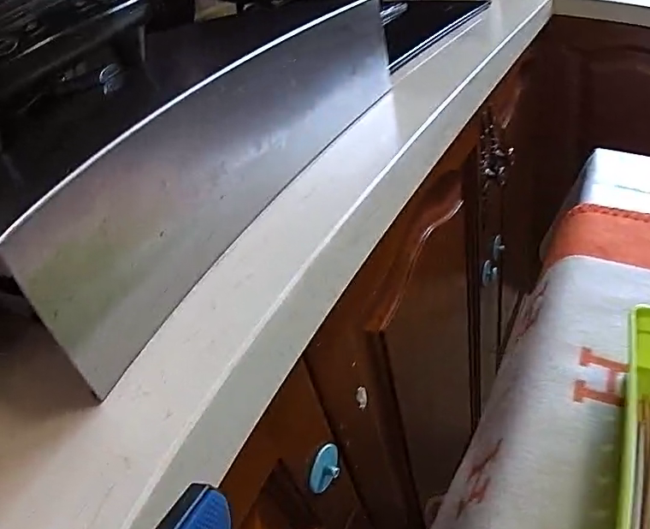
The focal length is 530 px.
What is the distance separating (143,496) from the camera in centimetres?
17.7

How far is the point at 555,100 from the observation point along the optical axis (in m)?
0.896

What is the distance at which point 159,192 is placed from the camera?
0.239 metres

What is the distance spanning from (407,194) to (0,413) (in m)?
0.287

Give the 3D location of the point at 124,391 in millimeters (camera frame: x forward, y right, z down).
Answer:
(223, -93, 53)

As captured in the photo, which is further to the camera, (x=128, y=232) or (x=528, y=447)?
(x=528, y=447)

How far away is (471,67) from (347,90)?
0.162 metres

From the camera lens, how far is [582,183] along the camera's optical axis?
466mm

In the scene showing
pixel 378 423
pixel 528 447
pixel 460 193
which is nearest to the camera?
pixel 528 447

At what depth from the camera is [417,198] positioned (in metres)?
0.427

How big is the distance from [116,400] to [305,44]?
236 mm

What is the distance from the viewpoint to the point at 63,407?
223mm

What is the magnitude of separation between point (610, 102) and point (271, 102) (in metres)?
0.792

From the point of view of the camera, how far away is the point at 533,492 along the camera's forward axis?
23.4 cm

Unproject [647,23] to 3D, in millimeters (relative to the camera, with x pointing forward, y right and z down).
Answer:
(712, 516, -441)

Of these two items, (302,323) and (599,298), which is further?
(599,298)

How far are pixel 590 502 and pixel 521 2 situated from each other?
0.752 meters

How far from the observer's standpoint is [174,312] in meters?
0.257

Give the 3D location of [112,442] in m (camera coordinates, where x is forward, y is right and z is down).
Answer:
(0.200, -0.092, 0.070)

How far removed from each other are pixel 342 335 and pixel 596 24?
0.774 m

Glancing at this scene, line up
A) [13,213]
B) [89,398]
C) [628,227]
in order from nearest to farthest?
[13,213] → [89,398] → [628,227]

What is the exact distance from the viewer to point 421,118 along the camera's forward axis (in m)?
0.381

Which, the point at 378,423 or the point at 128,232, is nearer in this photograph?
the point at 128,232
